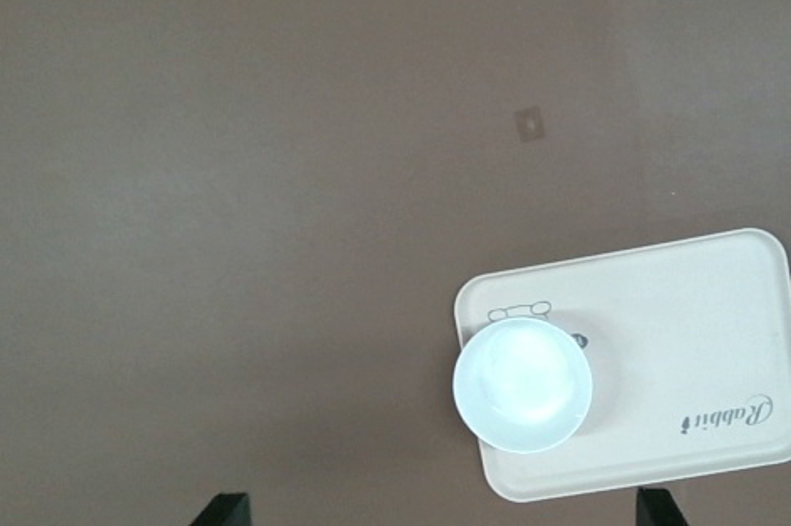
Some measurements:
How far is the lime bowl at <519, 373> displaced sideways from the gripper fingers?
Not in this picture.
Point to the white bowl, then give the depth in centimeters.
<525, 384>, 59.9 cm
